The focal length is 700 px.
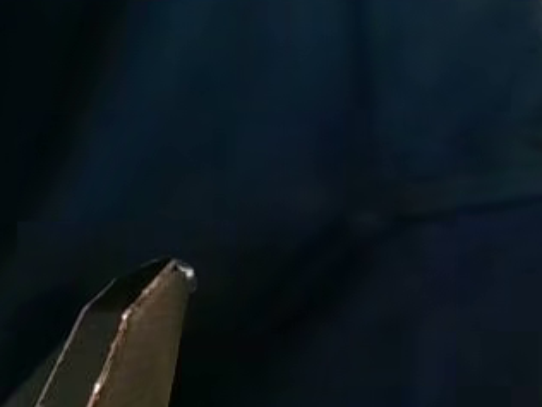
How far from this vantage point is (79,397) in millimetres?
74

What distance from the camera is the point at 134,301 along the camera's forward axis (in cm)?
8.8

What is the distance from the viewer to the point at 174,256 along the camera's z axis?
4.34 inches

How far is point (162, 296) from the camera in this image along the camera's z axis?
3.73 inches
